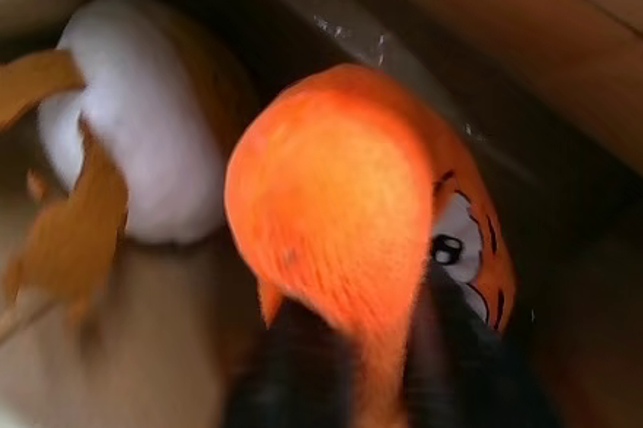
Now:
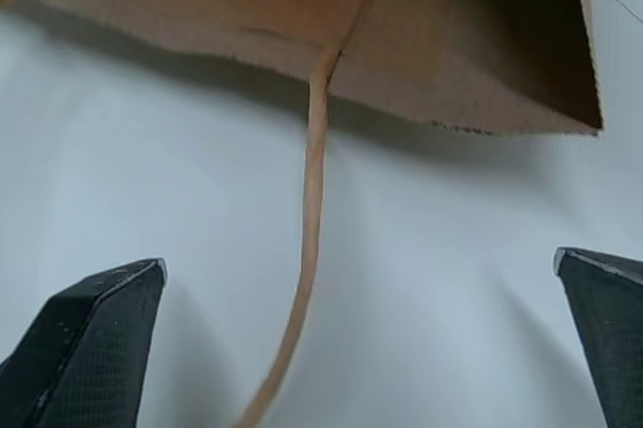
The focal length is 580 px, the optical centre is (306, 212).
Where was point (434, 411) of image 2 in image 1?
out of view
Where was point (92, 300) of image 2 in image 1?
on the gripper
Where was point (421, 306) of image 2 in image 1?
out of view
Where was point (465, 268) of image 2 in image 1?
out of view
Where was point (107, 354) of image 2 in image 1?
on the gripper
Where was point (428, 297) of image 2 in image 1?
out of view
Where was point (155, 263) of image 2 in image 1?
on the gripper
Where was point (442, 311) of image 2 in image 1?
out of view
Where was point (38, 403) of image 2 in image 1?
on the gripper
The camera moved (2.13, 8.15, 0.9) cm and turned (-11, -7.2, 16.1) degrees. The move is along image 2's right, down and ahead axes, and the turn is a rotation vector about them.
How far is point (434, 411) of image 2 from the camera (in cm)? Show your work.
In image 1: out of view, so can't triangulate
Depth by eye ≈ 12.2 cm
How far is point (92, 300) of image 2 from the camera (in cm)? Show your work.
In image 1: it moves with the camera, so can't triangulate
Depth by eye ≈ 7.6 cm
